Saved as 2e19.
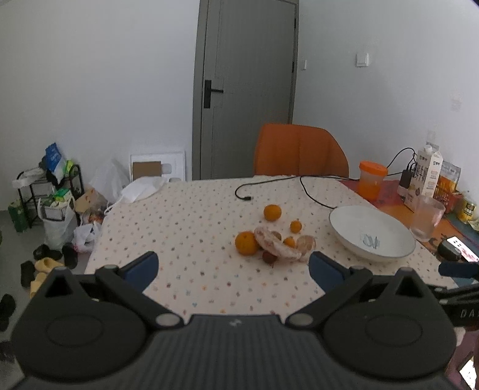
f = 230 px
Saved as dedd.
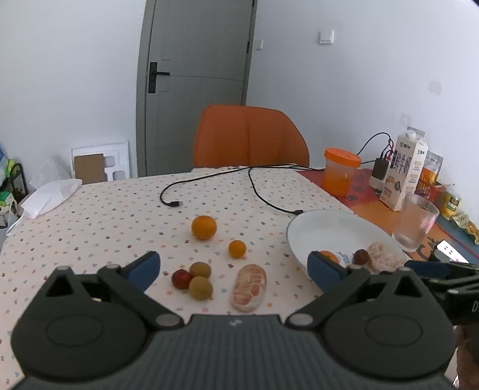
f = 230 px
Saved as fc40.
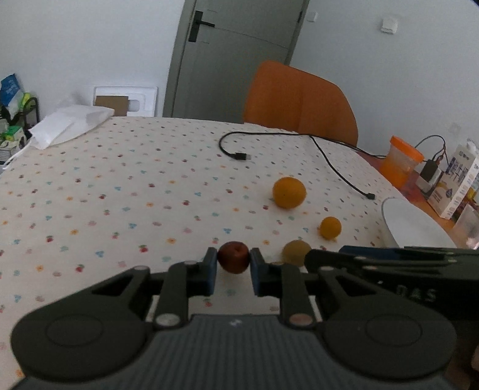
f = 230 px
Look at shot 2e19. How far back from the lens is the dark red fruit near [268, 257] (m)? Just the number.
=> 0.36
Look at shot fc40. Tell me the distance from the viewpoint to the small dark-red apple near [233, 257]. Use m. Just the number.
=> 0.14
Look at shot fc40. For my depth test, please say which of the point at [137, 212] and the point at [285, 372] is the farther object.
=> point at [137, 212]
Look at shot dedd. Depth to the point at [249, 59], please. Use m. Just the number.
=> 1.64
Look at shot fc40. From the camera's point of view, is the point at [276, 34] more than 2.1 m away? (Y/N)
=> N
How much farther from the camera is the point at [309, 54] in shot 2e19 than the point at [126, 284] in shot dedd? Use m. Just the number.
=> 1.47
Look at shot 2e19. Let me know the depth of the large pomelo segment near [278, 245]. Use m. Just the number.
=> 0.34
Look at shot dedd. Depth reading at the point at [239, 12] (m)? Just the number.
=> 1.41
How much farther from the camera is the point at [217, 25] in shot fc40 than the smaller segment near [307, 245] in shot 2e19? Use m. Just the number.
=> 0.84
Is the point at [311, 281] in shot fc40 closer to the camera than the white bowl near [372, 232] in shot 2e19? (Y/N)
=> Y
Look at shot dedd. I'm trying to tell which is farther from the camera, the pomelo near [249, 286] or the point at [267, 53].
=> point at [267, 53]
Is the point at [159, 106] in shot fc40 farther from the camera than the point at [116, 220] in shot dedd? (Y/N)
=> Y
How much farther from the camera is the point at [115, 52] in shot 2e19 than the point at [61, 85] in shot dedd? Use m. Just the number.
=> 0.23
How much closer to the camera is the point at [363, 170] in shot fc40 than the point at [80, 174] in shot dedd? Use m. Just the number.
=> 0.90
